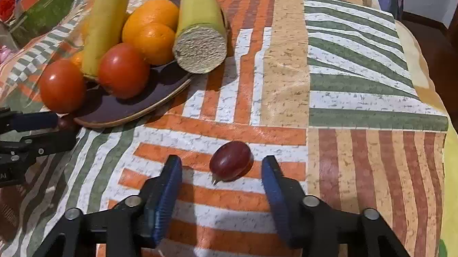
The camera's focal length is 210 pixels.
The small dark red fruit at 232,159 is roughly 2.6cm across.
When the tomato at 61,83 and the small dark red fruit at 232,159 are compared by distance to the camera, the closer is the small dark red fruit.
